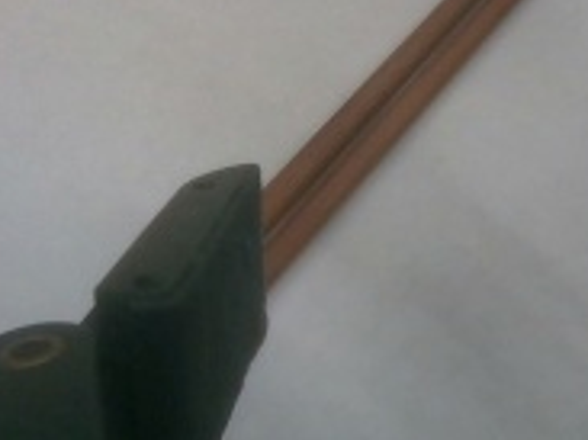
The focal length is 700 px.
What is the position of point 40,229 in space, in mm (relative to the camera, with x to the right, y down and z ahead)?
(-54, 2, 161)

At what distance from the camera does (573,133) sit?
0.154 meters

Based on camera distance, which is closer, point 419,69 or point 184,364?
point 184,364

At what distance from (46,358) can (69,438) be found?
0.013 meters

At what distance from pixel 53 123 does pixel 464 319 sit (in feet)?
0.332

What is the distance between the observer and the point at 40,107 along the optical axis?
0.164 metres

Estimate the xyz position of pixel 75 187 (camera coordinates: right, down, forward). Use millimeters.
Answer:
(-47, -7, 161)

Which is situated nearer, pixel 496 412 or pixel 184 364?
pixel 184 364

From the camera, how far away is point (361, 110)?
0.515 feet

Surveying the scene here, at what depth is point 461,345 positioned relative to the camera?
150 millimetres

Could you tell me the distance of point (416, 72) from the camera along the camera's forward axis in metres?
0.157

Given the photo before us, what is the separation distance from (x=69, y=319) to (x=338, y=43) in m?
0.085

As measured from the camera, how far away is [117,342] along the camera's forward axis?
0.070m

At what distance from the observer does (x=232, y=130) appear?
0.525 ft

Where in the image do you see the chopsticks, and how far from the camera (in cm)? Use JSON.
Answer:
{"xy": [467, 11], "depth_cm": 15.8}

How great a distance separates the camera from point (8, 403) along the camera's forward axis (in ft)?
0.204

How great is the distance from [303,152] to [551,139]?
0.186ft
